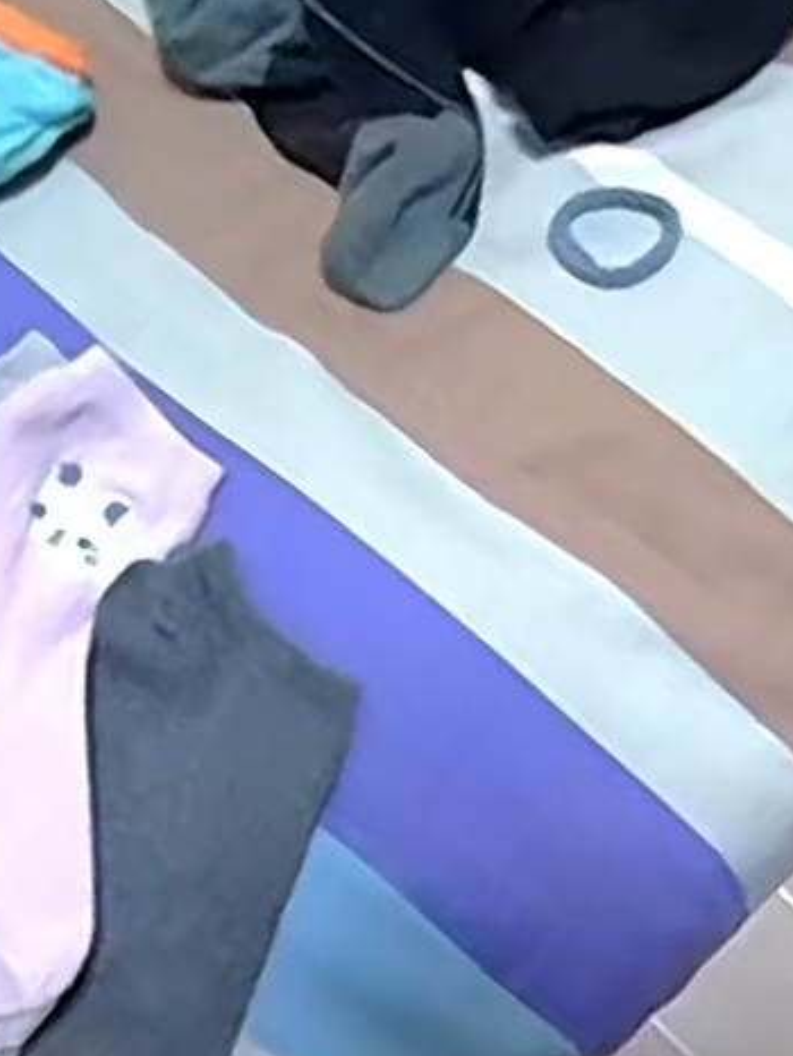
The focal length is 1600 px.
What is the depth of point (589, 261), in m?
0.510
